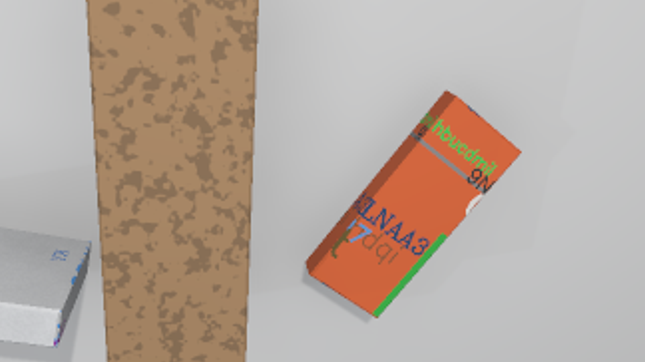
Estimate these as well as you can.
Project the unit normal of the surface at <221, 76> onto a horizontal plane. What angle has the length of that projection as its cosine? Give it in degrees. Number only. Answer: 90
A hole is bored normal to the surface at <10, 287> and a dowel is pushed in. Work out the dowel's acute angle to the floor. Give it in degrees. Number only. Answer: 0
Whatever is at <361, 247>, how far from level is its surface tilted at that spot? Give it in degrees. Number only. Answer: 0
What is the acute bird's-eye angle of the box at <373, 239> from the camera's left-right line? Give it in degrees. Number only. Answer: 51
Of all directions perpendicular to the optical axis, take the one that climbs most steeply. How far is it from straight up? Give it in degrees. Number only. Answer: 69
